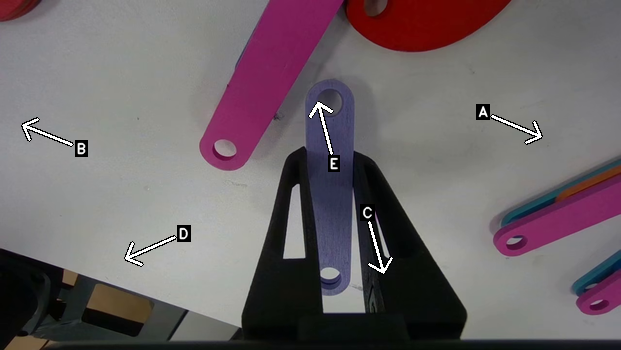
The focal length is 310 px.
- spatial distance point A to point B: 221 millimeters
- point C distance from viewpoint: 75 millimeters
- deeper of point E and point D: point D
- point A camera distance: 133 millimeters
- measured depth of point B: 132 millimeters
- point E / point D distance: 138 millimeters
